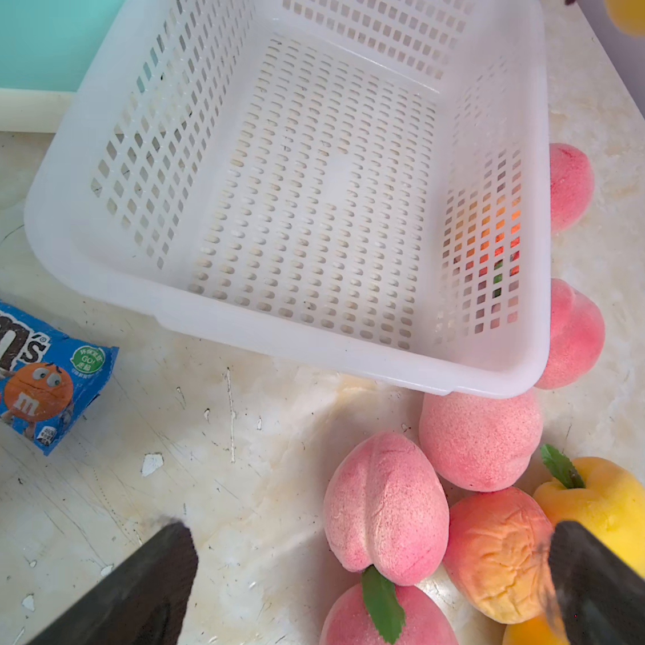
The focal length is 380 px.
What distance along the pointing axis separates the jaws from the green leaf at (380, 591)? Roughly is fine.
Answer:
Close to 6 cm.
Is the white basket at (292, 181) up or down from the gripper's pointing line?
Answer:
It's up in the gripper's frame.
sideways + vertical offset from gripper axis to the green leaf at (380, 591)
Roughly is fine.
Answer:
Shift 1 cm right and 11 cm down.
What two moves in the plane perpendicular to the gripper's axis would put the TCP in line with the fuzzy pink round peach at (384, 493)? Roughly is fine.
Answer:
You'd move 1 cm right and 8 cm down.
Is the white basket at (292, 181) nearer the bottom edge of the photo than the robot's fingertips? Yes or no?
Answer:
No.
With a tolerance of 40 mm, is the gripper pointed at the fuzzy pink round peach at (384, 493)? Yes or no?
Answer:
No
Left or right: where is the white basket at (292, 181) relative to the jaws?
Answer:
Going by the photo, left.
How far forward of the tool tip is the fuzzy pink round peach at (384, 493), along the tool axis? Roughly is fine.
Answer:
Still 9 cm.
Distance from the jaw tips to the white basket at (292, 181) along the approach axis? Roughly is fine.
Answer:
About 27 cm, forward only.
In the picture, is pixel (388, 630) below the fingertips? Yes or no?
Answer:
Yes.
